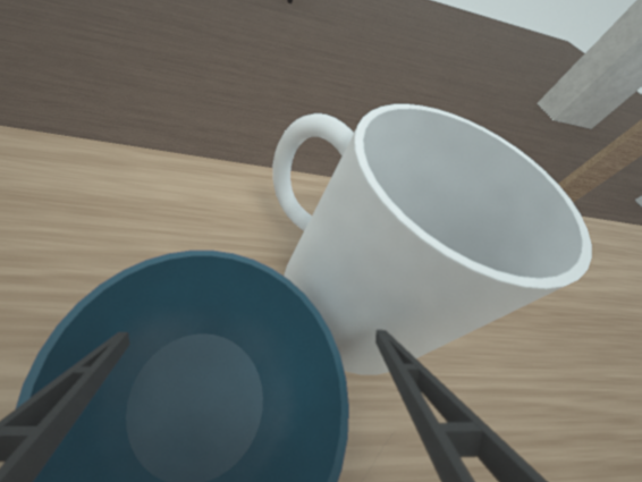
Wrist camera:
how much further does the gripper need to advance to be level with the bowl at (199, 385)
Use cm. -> about 1.4 cm
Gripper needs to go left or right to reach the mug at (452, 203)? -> right
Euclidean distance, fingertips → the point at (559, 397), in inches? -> about 7.5 in
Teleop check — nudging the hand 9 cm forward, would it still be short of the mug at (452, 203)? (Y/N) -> N
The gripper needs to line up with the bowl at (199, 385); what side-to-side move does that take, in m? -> left: 0.025 m
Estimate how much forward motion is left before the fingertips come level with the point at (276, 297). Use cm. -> about 2.8 cm
